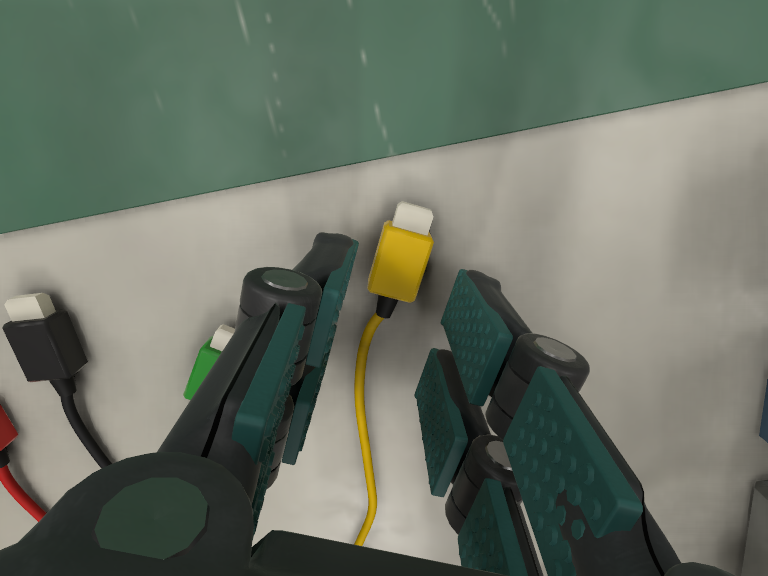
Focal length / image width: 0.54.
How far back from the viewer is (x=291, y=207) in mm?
147

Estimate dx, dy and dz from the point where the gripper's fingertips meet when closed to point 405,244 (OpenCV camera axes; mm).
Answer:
(6, -32, 12)

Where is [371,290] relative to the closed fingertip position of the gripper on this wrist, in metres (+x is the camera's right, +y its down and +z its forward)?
(-0.006, -0.017, 0.017)

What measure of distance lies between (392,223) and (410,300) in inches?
1.06

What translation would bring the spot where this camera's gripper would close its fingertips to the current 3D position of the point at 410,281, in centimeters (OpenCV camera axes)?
(0.7, -2.0, 1.6)

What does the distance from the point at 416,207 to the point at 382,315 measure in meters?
0.040

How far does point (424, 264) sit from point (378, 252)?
0.016 meters

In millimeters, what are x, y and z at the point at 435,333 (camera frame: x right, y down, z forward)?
(20, 18, 164)

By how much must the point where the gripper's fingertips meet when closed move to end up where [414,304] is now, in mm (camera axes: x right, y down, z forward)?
(10, -12, 32)

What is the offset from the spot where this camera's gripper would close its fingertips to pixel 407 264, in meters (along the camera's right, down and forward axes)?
(0.006, -0.026, 0.014)

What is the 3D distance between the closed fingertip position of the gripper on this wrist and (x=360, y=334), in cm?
3.8

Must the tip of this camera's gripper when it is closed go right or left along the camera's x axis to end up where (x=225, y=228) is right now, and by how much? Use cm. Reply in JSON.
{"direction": "left", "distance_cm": 5.7}

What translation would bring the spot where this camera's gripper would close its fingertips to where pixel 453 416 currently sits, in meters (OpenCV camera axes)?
(0.017, 0.016, -0.014)

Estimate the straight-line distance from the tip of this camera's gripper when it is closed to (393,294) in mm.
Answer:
24

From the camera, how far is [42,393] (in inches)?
6.82

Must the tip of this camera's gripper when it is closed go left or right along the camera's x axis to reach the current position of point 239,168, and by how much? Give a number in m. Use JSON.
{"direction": "left", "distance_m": 0.049}

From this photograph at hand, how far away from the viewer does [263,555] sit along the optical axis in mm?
38

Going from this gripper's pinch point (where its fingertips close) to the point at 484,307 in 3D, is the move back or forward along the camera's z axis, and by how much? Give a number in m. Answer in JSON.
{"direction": "back", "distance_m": 0.019}

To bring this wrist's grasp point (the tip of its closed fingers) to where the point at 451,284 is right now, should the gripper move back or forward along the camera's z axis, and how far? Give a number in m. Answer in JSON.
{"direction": "forward", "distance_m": 0.030}

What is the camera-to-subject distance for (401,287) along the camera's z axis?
14.5 cm
